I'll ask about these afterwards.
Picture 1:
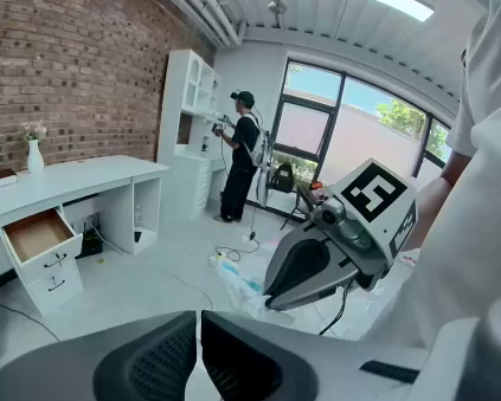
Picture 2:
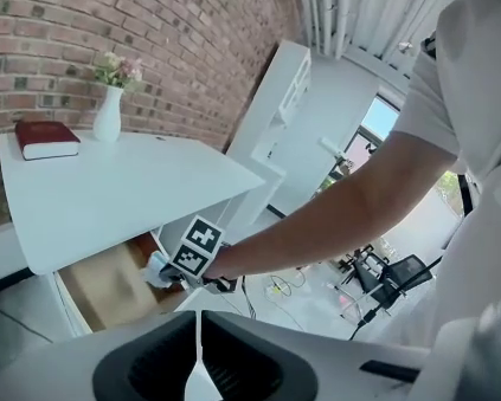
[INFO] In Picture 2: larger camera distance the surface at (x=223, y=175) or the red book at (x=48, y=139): surface at (x=223, y=175)
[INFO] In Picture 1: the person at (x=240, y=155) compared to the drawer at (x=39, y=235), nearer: drawer
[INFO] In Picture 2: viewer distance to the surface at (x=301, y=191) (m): 3.23
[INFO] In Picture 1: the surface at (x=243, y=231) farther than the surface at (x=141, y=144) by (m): 0.65
